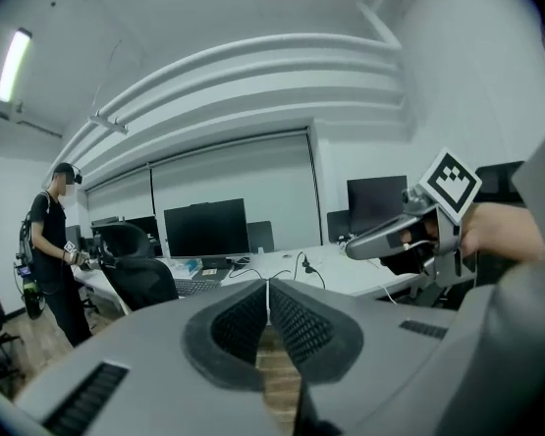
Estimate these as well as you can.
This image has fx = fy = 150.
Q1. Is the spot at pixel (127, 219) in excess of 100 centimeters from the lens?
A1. yes

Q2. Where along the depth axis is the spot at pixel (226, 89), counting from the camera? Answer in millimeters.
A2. 941 millimeters

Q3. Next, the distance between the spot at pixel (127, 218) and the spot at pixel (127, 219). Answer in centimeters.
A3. 1.3 centimeters

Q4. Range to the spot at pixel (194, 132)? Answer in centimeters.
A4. 109.3 centimeters

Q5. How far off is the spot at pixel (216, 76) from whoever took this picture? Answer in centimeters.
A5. 70.2 centimeters

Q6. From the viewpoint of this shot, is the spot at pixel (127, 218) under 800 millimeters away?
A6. no

